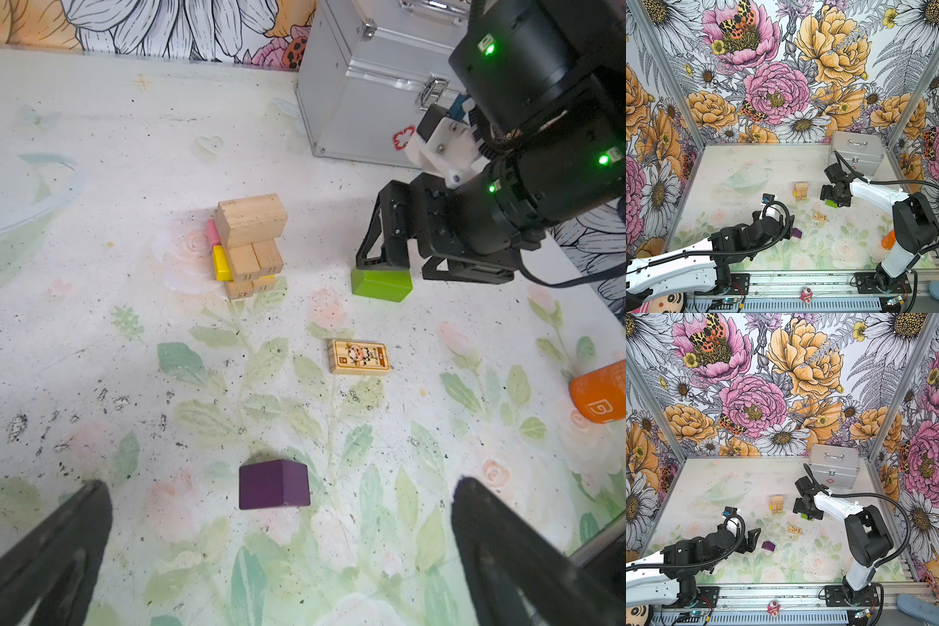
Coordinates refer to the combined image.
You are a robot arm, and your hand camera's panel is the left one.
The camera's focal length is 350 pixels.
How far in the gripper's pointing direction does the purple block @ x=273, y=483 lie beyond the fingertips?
~118 mm

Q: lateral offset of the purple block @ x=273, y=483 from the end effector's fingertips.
left by 6 mm

